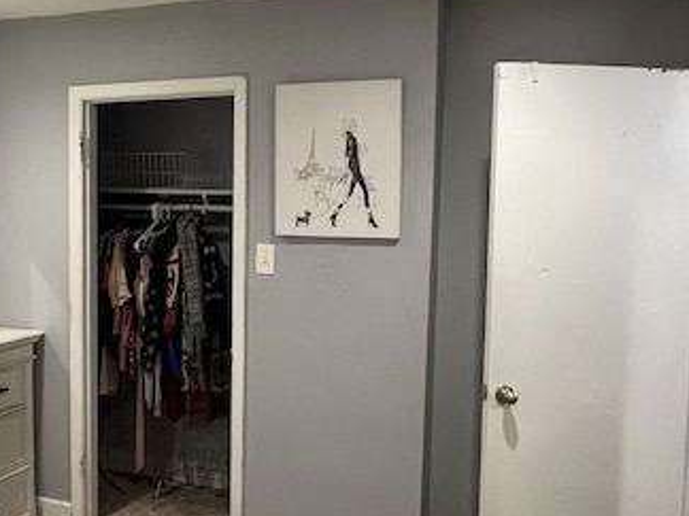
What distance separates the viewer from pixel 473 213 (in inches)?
120

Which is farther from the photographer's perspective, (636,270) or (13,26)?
(13,26)

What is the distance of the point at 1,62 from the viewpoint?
3.34 m

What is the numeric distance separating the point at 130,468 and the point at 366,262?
208 centimetres

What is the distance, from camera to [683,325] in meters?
2.61

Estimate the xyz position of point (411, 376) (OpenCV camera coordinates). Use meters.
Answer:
(0.24, 0.44, 2.91)

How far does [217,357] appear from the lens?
141 inches

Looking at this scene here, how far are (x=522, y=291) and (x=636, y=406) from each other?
527mm

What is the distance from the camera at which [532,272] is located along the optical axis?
2560mm

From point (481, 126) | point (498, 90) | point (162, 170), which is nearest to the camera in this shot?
point (498, 90)

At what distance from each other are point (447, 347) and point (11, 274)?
2.00m

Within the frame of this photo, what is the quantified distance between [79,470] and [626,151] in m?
2.60

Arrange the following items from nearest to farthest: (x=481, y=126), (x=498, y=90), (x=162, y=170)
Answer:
1. (x=498, y=90)
2. (x=481, y=126)
3. (x=162, y=170)

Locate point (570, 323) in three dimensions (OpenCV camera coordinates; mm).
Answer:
(719, 211, 2585)

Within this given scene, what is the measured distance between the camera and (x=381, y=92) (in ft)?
9.30

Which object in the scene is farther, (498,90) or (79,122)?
(79,122)

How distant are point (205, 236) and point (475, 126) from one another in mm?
1389

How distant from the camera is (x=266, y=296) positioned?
120 inches

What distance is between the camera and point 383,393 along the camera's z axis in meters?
2.94

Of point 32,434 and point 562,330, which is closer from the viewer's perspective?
point 562,330

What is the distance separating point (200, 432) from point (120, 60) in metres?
1.97

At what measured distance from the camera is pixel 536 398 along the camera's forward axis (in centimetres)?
259

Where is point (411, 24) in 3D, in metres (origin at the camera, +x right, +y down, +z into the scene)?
(0.23, -0.85, 2.82)
